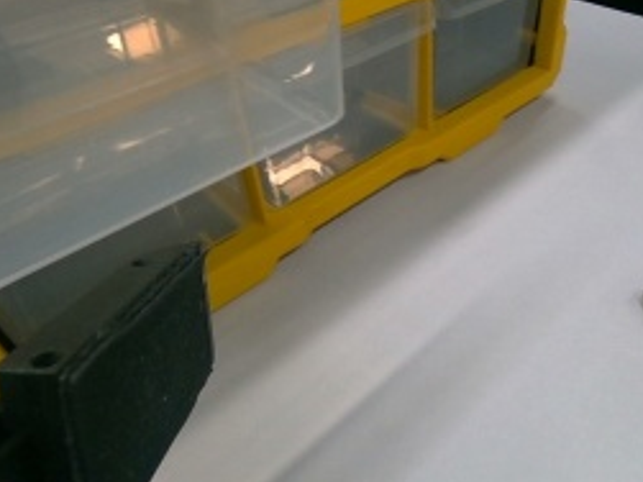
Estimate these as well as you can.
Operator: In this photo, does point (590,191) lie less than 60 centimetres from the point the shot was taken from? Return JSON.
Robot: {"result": true}
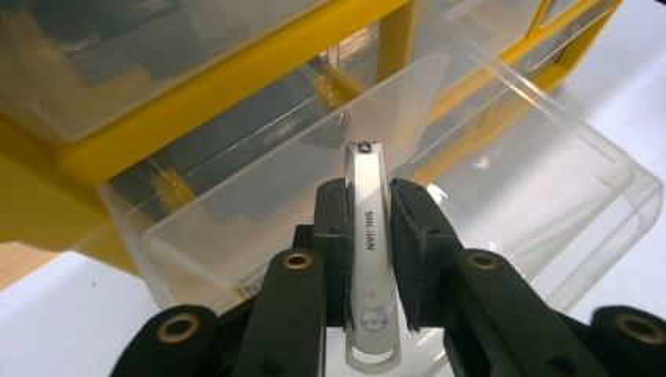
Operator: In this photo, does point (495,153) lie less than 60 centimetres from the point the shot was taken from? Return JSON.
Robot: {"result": true}
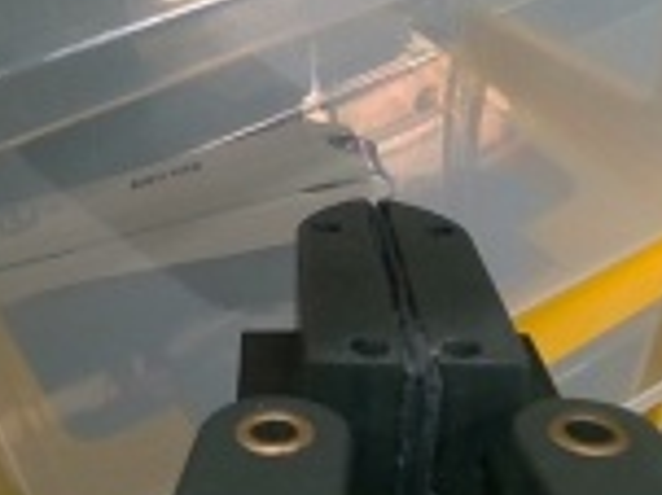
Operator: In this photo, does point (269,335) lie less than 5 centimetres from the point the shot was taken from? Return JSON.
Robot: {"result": false}
